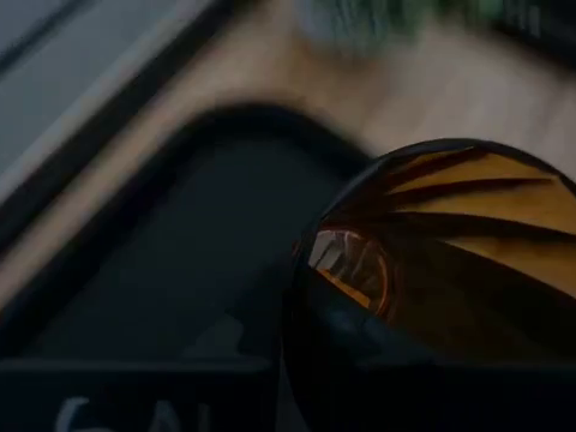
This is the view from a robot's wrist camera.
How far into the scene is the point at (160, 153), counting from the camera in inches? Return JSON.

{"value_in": 9.2}

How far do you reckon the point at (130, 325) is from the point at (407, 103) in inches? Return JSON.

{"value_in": 9.2}

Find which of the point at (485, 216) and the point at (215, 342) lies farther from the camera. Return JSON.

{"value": "point at (485, 216)"}

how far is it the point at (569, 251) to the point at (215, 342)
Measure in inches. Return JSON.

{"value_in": 5.2}

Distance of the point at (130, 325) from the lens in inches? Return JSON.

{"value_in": 8.1}

